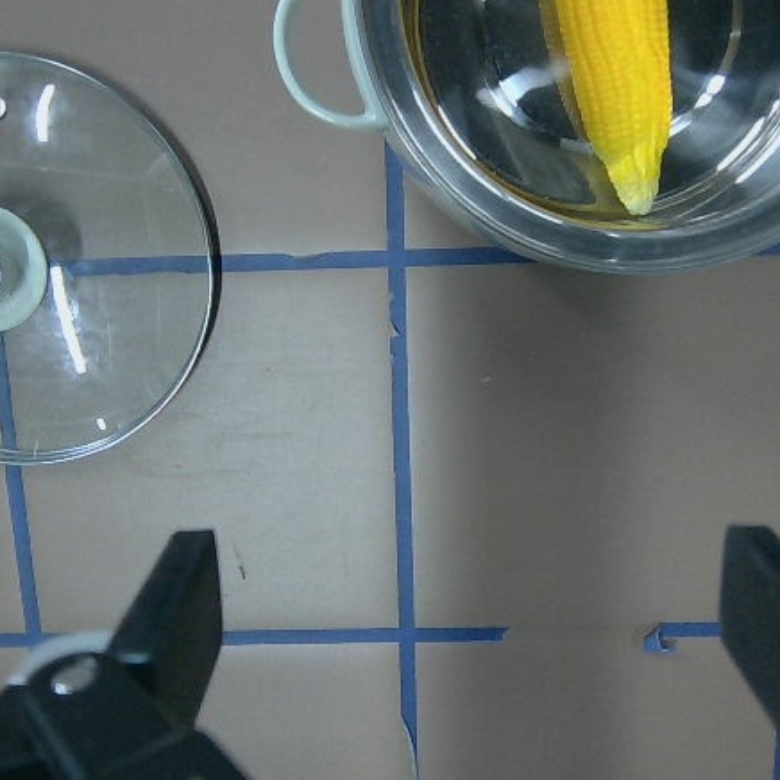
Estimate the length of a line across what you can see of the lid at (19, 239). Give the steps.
Real size ≈ 23.9 cm
Endpoints: (19, 54), (19, 462)
Apparent size = 462 − 54 = 408 px
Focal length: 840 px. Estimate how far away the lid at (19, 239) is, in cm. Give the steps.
Distance = focal length × real size ÷ apparent size = 840 × 23.9 ÷ 408 = 49.2 cm
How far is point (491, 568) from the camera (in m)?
0.514
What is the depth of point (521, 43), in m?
0.420
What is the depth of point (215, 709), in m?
0.539
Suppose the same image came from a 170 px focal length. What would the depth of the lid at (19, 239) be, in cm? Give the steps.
Distance = focal length × real size ÷ apparent size = 170 × 23.9 ÷ 408 = 10.0 cm
